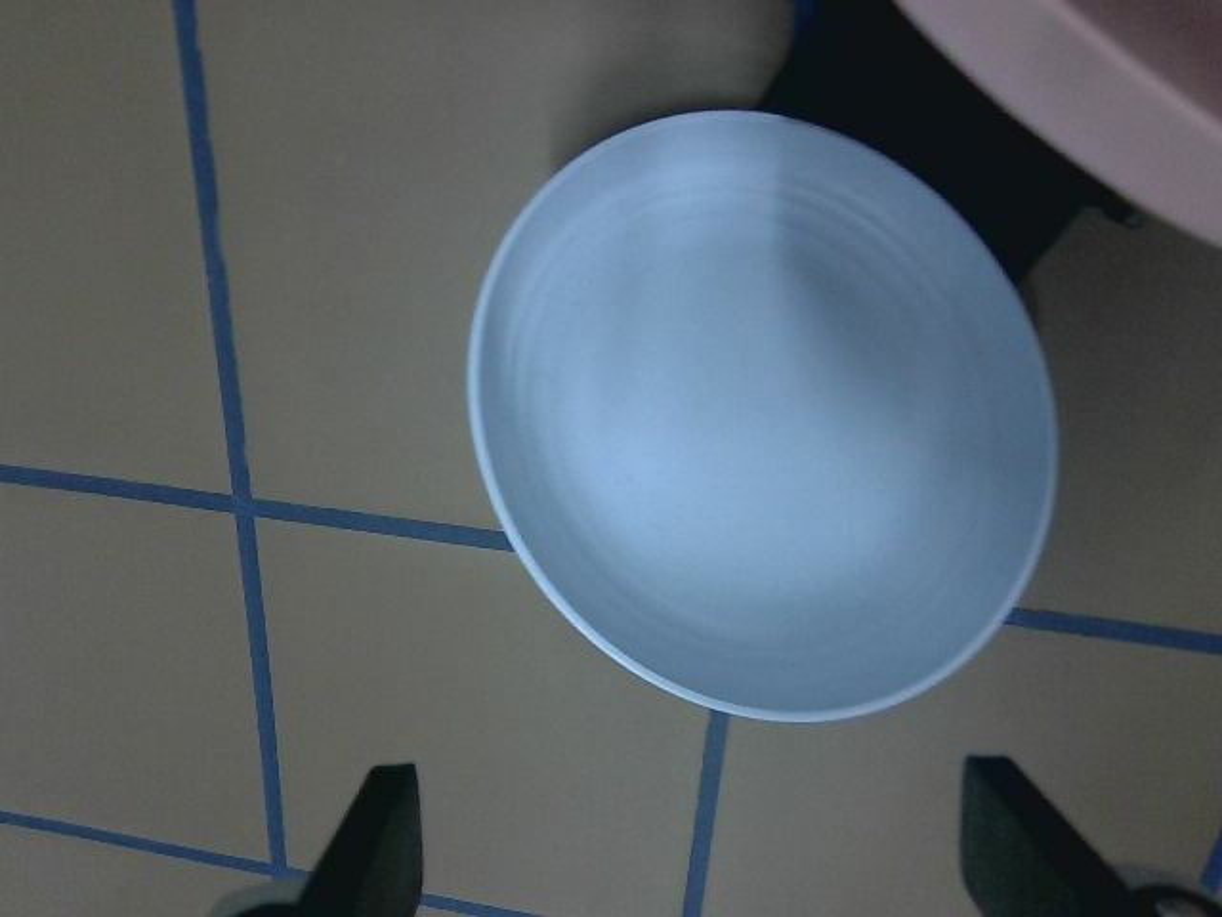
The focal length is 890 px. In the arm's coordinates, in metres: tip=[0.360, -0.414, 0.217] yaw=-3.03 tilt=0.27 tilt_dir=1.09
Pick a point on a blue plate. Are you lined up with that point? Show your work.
Blue plate: pixel (762, 411)
Spot straight below the gripper: (728, 432)
Offset right in the image ~ 0.014 m
Offset up in the image ~ 0.008 m
Image right, in the arm's axes = (cos(yaw), sin(yaw)) = (cos(-3.03), sin(-3.03)) = (-0.994, -0.111)
Image up, in the arm's axes = (-sin(yaw), cos(yaw)) = (0.111, -0.994)
Move = offset right * image right + offset up * image up = 0.014 * (-0.994, -0.111) + 0.008 * (0.111, -0.994) = (-0.013, -0.010) m
New position = tip + move = (0.360, -0.414) + (-0.013, -0.010) = (0.347, -0.424) m
Distance to move = sqrt((-0.013)**2 + (-0.010)**2) = 0.016 m
Lined up (within 0.02 m)? 0.016 < 0.02, so yes
